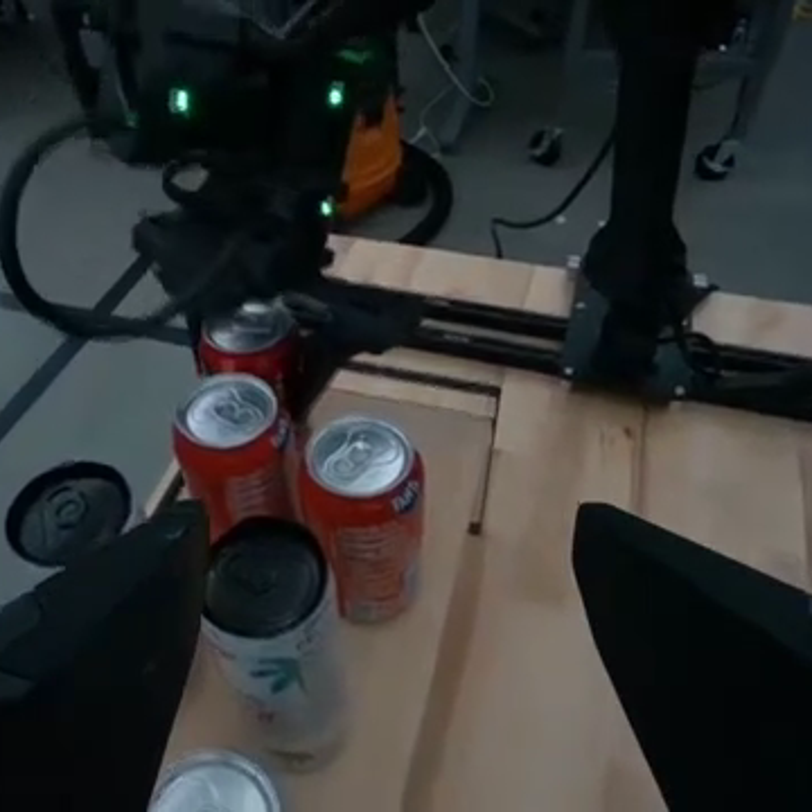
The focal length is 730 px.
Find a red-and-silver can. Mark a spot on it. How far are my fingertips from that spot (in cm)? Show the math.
Where the fingertips would meet: pixel (399, 540), depth ≈ 11.0 cm
Red-and-silver can: pixel (233, 429), depth ≈ 36.7 cm
Forward = object depth − fingertip depth = 36.7 − 11.0 = 25.7 cm
Right of the fingertips ≈ -5.9 cm
Down from the fingertips ≈ -1.1 cm
Total distance = √(forward² + right² + down²) = √(25.7² + (-5.9)² + (-1.1)²) = 26.4 cm
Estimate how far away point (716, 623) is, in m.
0.074
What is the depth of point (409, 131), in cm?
288.8
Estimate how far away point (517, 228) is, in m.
2.396
